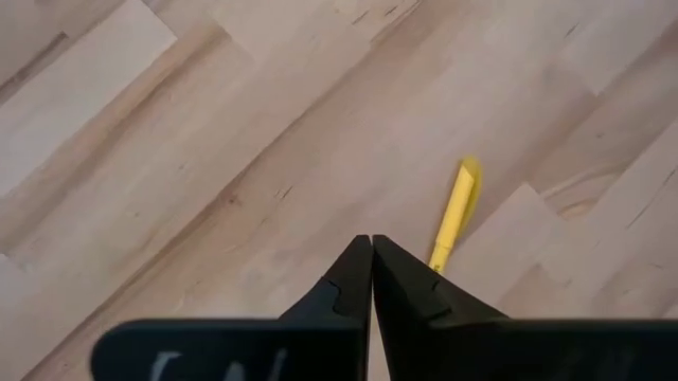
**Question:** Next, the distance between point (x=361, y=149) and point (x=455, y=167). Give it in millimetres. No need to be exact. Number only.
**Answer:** 66

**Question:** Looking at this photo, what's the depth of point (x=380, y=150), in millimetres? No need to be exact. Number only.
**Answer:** 233

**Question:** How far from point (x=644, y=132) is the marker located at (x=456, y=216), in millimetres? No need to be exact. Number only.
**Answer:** 155

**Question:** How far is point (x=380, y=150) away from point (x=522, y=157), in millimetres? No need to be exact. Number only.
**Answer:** 100

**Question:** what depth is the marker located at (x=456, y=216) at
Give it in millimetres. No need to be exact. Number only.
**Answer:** 228

